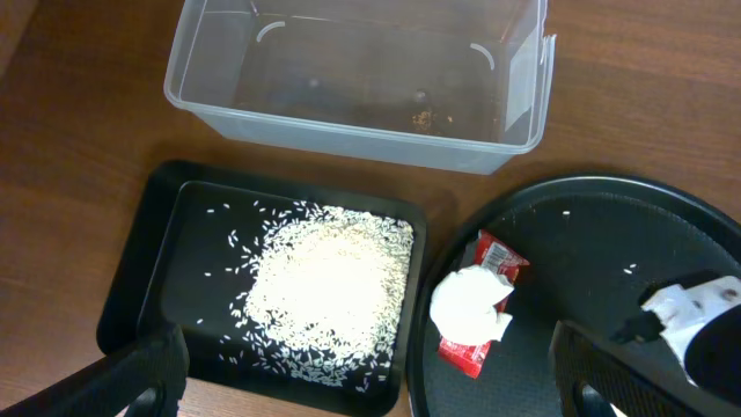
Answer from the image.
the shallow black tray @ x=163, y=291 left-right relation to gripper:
left
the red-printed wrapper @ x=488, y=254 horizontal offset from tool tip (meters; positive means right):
+0.109
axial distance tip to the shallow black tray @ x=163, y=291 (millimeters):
227
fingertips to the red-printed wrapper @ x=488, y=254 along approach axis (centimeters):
22.6
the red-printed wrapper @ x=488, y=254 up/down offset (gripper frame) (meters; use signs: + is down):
+0.120
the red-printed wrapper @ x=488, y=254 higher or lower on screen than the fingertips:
higher
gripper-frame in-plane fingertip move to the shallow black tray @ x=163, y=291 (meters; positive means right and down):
[-0.207, +0.165]
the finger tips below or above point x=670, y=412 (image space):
above
